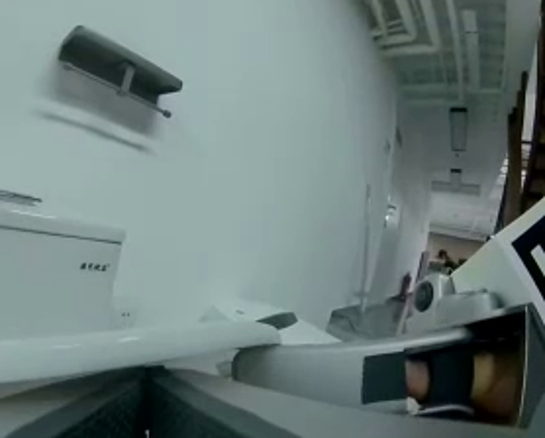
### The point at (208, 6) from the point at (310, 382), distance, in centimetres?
approx. 103.2 cm

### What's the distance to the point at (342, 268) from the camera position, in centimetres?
approx. 209.4 cm

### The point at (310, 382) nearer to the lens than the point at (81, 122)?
yep

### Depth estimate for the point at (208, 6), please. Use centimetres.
approx. 82.5 cm

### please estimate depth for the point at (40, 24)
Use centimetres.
approx. 41.7 cm

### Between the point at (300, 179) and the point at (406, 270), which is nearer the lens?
the point at (300, 179)

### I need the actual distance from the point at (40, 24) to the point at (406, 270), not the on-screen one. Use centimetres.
approx. 514.8 cm

